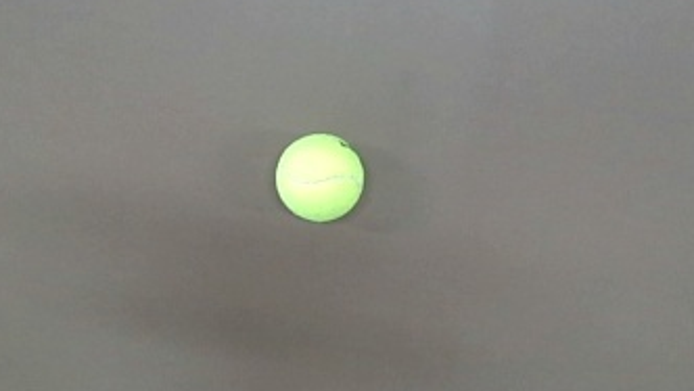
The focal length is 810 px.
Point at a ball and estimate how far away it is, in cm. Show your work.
Pixel: (318, 180)
Edge pixels: (274, 177), (364, 177)
Size in the image = 364 - 274 = 90 px
True size ≈ 6.7 cm
Depth = focal length × true size / size in the image = 810 × 6.7 / 90 = 60.3 cm
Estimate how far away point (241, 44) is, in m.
0.633
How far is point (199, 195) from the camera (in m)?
0.650
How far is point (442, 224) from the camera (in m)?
0.644
